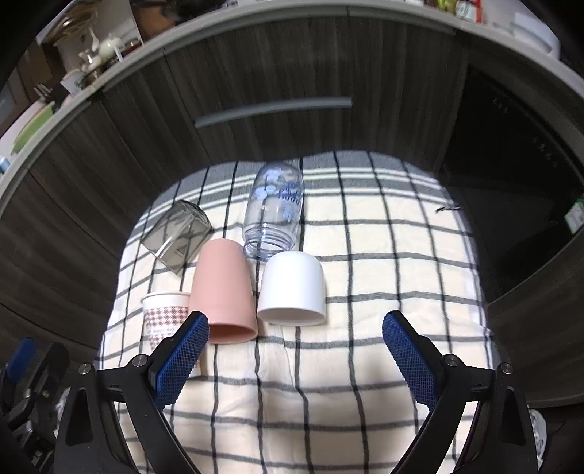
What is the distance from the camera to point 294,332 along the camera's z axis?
0.239 metres

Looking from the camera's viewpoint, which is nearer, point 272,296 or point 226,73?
point 272,296

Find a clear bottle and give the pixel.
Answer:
(275, 211)

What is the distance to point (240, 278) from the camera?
0.747 ft

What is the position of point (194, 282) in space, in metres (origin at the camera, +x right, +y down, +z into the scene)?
(-0.108, 0.034, 0.223)

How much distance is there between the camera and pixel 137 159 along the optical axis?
82.4 centimetres

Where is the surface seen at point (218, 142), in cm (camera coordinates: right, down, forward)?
(-31.0, -43.8, 79.4)

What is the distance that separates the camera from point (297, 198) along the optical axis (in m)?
0.271

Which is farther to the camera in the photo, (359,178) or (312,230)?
(359,178)

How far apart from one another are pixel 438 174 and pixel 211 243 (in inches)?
38.72

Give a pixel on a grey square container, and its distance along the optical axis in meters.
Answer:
(177,236), 0.277 meters

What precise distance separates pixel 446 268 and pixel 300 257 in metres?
0.195

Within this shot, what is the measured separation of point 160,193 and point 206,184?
0.881 meters

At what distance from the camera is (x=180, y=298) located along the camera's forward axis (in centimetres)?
21.9

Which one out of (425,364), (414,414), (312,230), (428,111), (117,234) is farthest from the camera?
(117,234)

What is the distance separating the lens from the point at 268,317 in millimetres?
214

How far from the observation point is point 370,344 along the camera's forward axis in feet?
0.718

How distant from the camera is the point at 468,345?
191mm

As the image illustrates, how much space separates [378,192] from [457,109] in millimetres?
652

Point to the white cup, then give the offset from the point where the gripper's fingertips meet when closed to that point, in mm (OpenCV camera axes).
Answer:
(292, 287), offset (-3, -4, 69)
